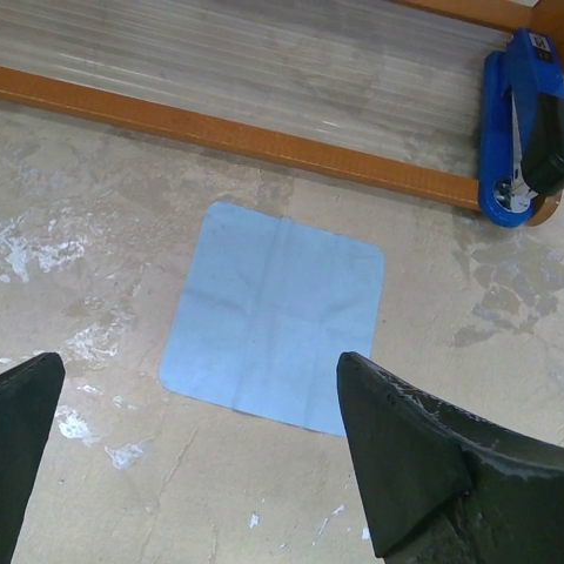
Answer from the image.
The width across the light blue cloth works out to 133 millimetres.
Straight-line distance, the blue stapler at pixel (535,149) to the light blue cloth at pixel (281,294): 181 millimetres.
